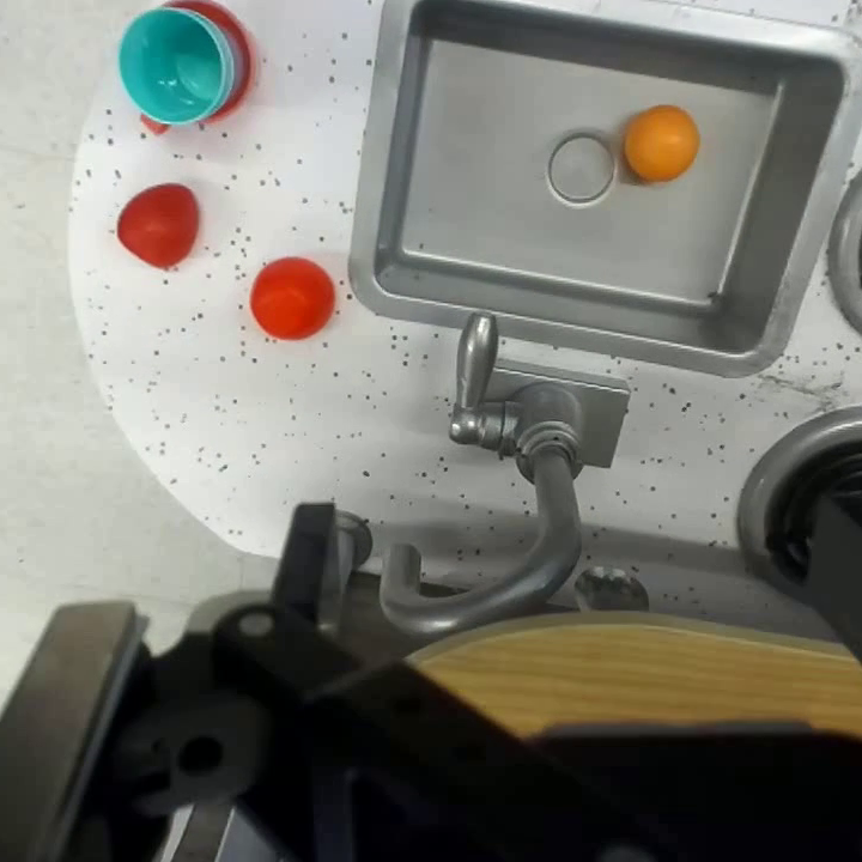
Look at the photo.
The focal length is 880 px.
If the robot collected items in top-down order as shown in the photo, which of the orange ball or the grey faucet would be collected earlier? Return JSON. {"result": "the orange ball"}
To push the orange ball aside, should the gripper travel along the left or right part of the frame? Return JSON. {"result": "right"}
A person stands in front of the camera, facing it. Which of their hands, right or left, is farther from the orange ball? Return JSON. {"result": "right"}
